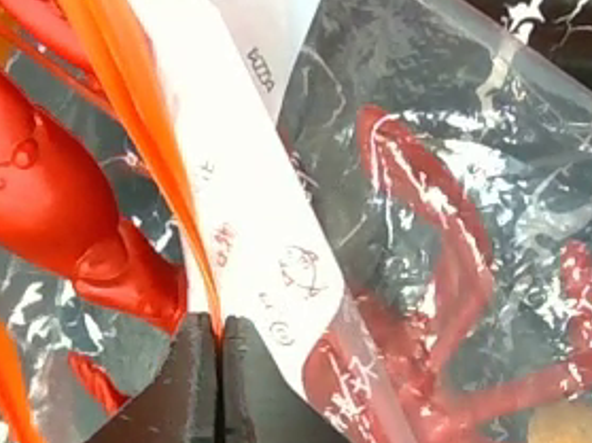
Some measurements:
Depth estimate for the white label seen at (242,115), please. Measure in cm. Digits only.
16.1
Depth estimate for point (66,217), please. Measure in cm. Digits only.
21.4
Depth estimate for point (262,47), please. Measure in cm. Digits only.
19.5
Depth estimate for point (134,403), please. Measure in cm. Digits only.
10.1
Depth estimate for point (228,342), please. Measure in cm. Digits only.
12.9
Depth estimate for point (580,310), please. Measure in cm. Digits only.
26.2
